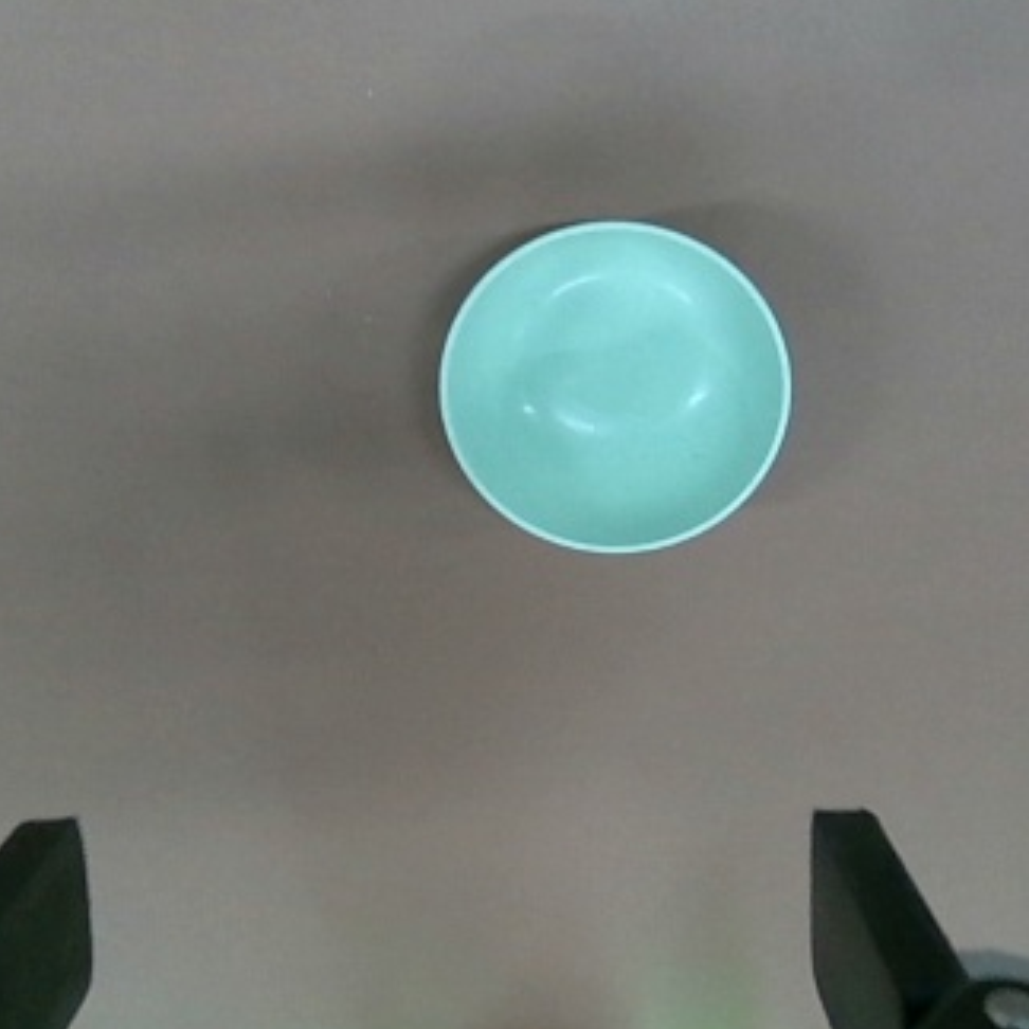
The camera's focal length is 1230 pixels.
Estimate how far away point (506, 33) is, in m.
0.483
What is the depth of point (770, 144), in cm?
48.9
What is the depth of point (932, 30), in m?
0.470
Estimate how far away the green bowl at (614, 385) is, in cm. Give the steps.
Real size ≈ 13.6 cm
Edge pixels: (439, 389), (792, 389)
Size in the image = 792 − 439 = 353 px
Distance = focal length × real size / size in the image = 1230 × 13.6 / 353 = 47.4 cm
